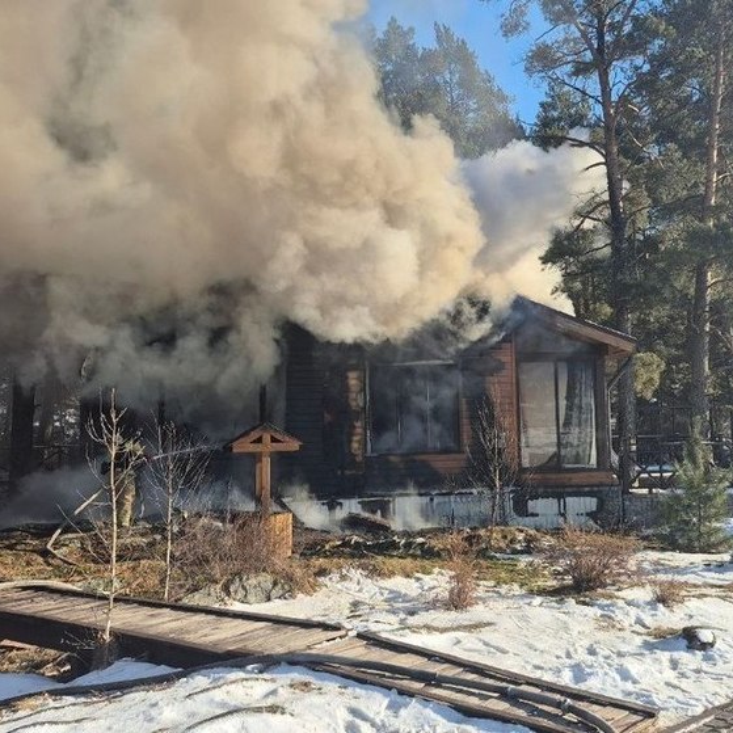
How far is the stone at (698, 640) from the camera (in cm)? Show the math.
Opposite edges: (680, 637), (716, 637)
Real span: about 31.6 cm
Span in the image = 716 - 680 = 36 px
Focal length: about 760 px
Distance = focal length * real span / span in the image = 760 * 31.6 / 36 = 667.1 cm
